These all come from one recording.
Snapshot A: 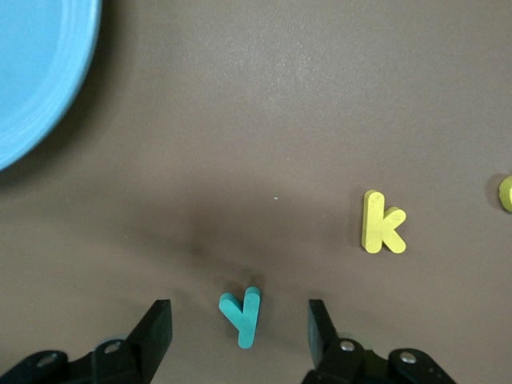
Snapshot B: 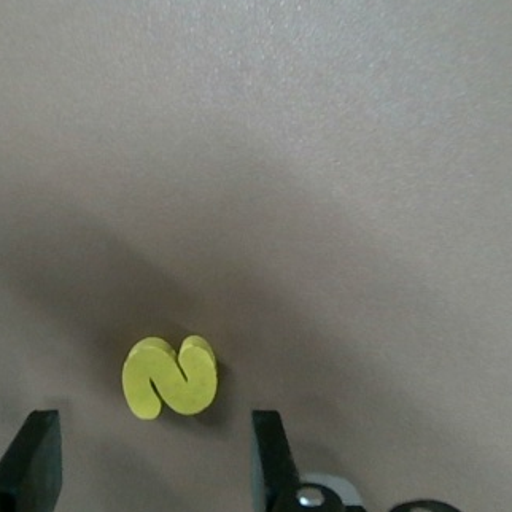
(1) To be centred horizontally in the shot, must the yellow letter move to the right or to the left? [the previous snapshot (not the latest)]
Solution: left
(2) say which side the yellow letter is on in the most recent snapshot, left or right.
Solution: left
